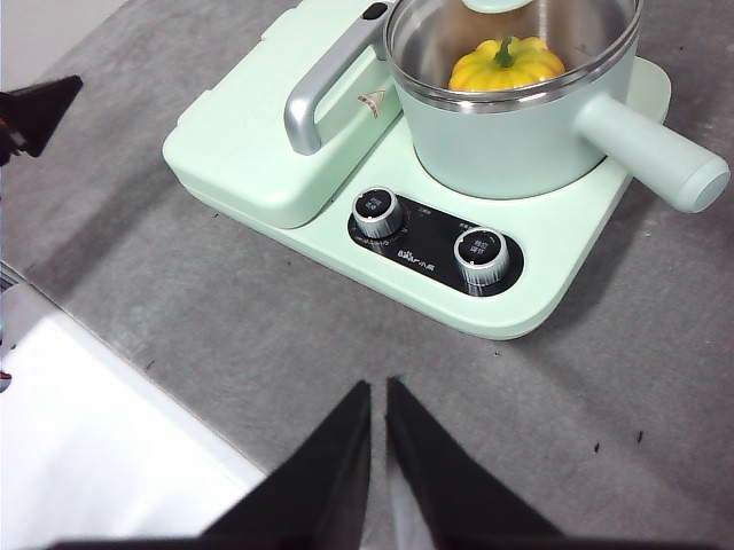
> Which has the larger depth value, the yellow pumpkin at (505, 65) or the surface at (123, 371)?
The more distant is the surface at (123, 371).
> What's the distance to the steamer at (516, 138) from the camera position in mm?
Roughly 309 mm from the viewpoint.
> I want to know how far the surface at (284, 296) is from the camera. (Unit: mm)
It's about 439 mm away.
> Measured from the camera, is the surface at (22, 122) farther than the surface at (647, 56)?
Nope.
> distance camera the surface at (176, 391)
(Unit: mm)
Close to 418 mm.
